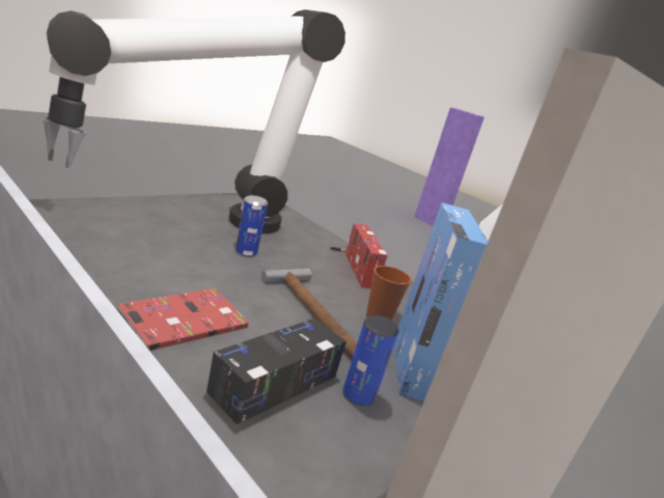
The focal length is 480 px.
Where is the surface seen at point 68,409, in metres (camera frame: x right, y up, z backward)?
(-0.406, -0.248, -0.734)

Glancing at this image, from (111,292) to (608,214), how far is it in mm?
792

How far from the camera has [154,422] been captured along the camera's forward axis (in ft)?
1.69

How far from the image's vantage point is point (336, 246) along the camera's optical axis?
129.4 centimetres

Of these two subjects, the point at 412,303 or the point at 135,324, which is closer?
the point at 135,324

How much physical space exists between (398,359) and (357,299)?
0.23 meters

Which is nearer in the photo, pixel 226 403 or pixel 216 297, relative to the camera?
pixel 226 403

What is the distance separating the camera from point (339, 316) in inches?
37.49

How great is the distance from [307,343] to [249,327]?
170 mm

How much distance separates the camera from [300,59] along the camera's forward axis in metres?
1.12

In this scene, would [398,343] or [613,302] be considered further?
[398,343]

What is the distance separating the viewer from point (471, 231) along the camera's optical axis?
703 millimetres

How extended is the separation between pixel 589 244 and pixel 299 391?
520mm

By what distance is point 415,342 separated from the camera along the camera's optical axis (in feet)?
2.46

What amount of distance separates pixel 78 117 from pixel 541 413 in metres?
0.98

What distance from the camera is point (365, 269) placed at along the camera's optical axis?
1084 millimetres

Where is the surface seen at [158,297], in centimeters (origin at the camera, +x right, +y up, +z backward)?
(-31.4, -8.7, -86.0)

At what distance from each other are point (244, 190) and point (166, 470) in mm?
811

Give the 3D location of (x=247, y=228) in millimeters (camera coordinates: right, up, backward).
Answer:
(-190, 45, -1069)

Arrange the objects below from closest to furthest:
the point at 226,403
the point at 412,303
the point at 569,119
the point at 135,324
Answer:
the point at 569,119 → the point at 226,403 → the point at 135,324 → the point at 412,303

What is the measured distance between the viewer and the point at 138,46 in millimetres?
955

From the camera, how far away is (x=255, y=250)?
3.614 feet

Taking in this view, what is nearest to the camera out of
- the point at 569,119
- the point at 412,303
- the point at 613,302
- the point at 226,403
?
the point at 569,119
